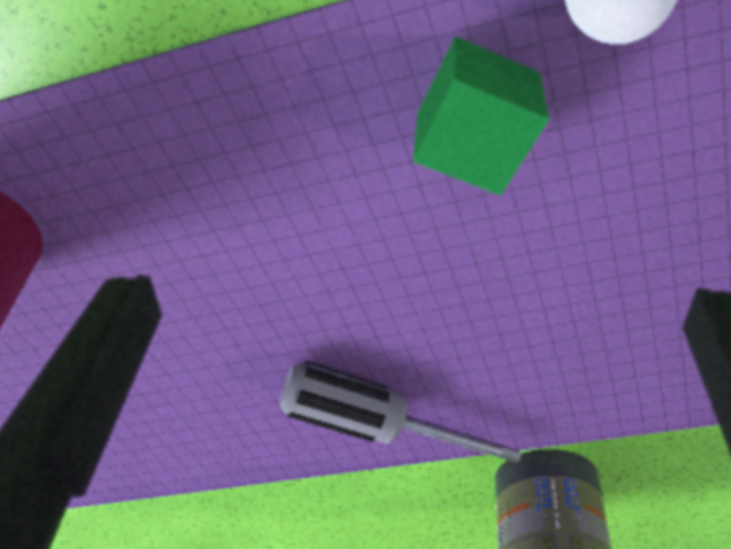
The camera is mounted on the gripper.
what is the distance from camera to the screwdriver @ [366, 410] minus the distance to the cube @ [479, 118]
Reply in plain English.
The gap is 11.4 cm.

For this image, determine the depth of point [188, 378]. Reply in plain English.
The camera is 33.0 cm from point [188, 378].

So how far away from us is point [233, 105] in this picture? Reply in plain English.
The depth is 22.7 cm.

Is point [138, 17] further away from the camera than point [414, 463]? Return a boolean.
false

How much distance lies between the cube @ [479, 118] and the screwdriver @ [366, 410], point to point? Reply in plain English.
Around 15.6 cm, point to point.

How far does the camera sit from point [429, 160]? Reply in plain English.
19.8 cm or so.

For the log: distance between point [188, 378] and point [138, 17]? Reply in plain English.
I get 17.4 cm.

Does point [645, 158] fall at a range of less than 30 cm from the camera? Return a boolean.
true

